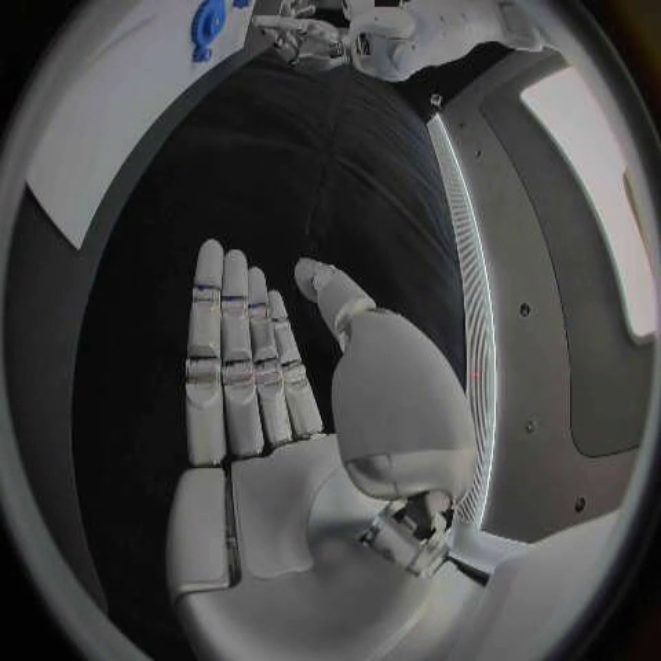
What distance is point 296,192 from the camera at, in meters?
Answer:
0.615 m
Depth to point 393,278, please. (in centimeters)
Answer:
77.5 cm
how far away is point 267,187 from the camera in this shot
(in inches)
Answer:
22.2 in
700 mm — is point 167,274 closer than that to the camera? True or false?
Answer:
true
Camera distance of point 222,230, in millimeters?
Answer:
481 mm
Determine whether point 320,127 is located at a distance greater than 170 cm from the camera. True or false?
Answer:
false
